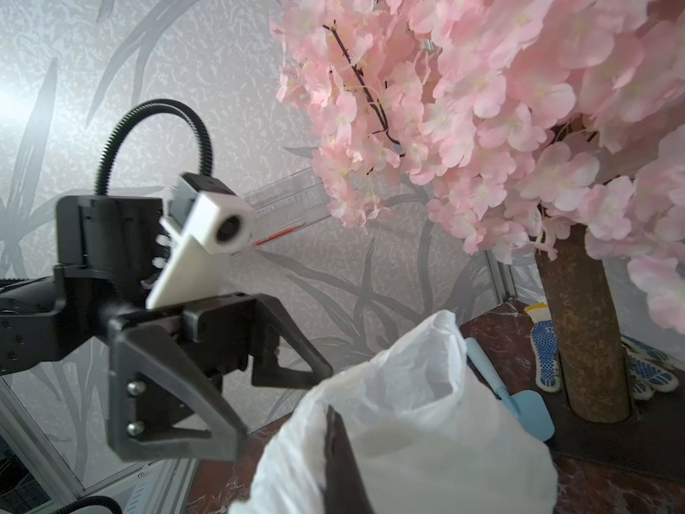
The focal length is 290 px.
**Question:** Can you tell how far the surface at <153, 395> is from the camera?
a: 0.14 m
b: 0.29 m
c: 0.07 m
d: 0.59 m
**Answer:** a

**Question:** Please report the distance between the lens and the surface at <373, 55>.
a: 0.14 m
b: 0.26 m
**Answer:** b

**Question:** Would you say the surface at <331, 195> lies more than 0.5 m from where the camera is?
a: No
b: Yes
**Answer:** a

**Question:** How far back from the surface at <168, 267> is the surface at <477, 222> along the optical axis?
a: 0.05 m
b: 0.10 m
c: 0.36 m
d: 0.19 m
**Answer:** b

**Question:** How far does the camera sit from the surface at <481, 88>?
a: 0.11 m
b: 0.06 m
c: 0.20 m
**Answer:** c

